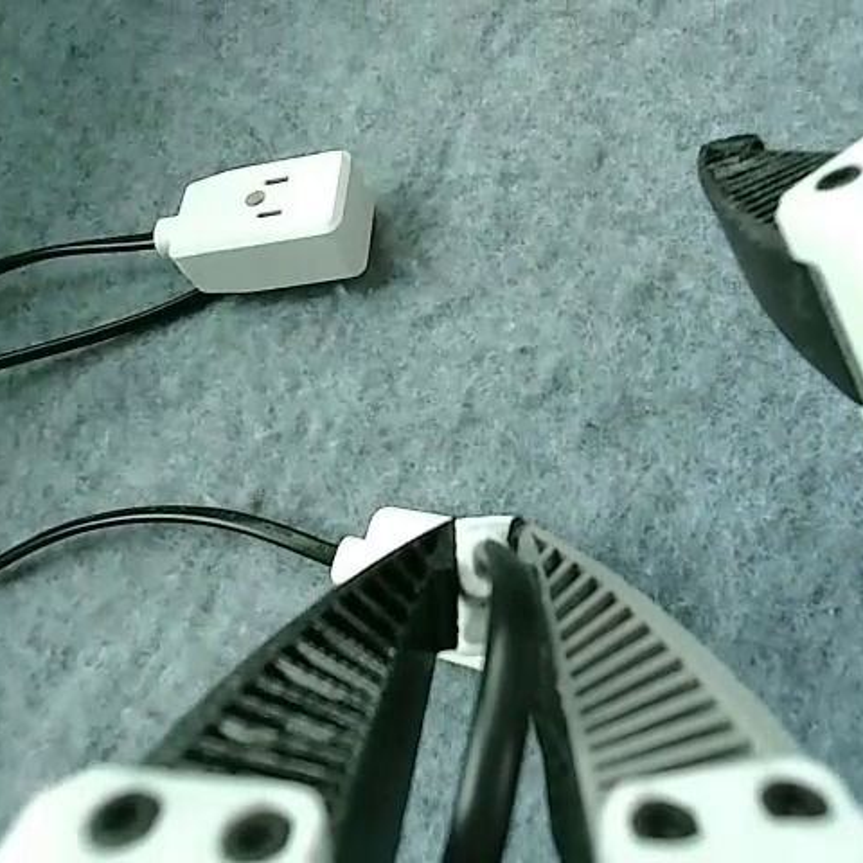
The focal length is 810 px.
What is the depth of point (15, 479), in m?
0.227
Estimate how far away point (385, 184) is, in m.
0.229
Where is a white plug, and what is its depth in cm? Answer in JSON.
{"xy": [286, 223], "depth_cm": 20.2}
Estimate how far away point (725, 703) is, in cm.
8.7
